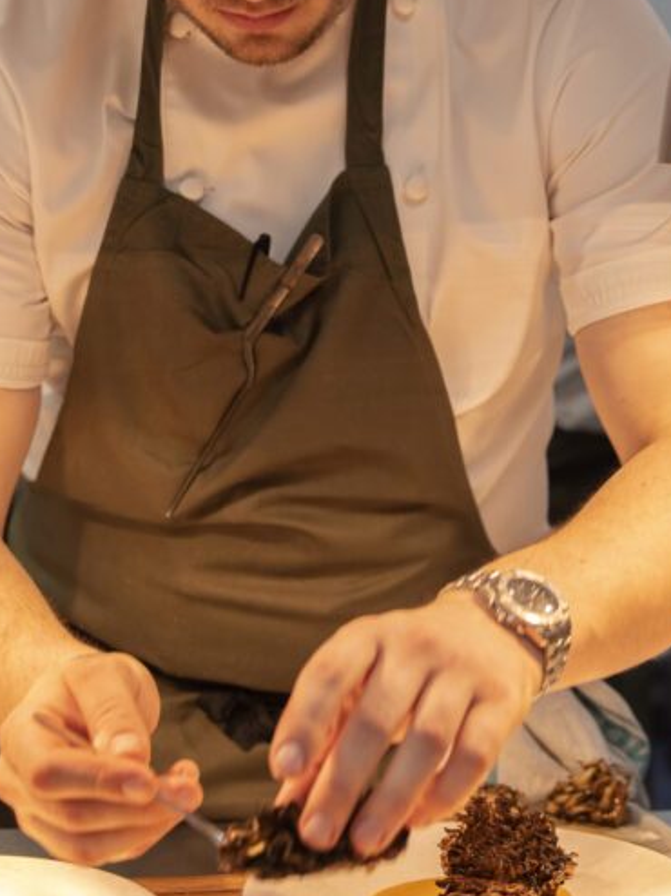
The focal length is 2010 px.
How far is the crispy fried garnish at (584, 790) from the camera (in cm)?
157.1
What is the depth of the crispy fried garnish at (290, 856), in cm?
121.2
